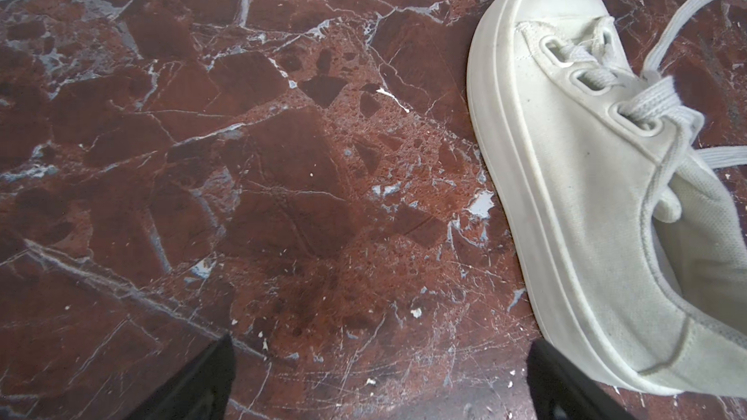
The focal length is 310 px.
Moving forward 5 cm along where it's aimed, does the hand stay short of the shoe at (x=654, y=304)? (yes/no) No.
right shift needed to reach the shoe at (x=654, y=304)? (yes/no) Yes.
